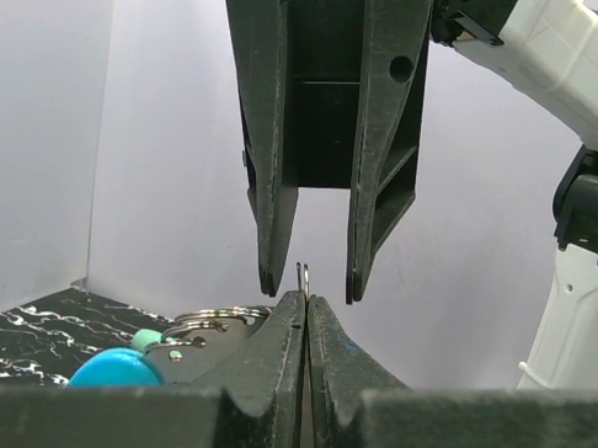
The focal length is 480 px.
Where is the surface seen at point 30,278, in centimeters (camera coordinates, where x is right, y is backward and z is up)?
(-46.2, -83.2, -9.5)

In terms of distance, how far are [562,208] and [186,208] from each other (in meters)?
0.63

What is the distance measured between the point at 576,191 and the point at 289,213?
1.018 feet

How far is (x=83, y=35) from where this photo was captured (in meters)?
0.81

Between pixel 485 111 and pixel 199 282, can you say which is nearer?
pixel 485 111

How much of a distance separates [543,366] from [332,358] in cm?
40.0

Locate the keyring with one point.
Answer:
(303, 275)

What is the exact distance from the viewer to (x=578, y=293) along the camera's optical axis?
389mm

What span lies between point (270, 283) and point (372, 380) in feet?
0.29

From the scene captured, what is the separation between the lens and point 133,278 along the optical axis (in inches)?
36.57

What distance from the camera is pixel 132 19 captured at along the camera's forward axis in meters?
0.84

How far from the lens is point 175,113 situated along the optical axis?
84.5 cm

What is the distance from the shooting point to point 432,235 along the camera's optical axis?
734mm

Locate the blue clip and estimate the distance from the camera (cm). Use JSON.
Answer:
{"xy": [113, 367], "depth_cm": 11.0}

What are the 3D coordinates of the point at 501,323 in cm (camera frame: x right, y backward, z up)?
(31.2, -72.5, -15.3)

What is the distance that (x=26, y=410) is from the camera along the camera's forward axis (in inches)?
1.28

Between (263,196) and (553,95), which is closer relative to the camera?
(263,196)

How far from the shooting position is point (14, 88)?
2.358 ft

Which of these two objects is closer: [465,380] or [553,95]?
[553,95]
